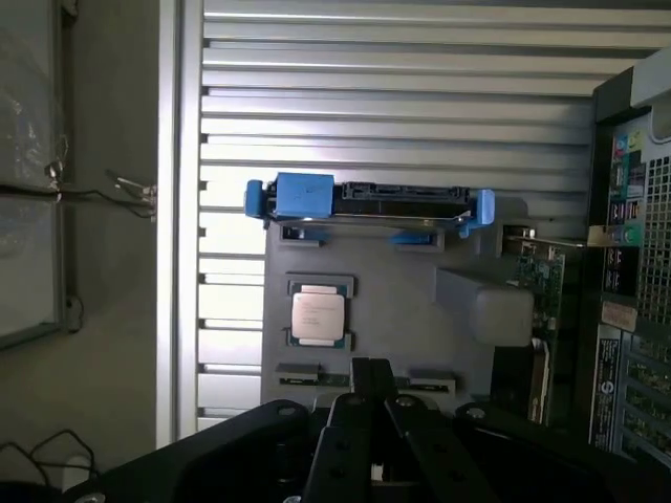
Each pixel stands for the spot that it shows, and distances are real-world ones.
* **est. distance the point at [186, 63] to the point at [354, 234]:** 0.20 m.
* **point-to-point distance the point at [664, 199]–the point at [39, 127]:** 1.26 m.
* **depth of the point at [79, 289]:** 1.19 m.
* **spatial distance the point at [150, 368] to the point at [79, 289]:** 0.31 m.
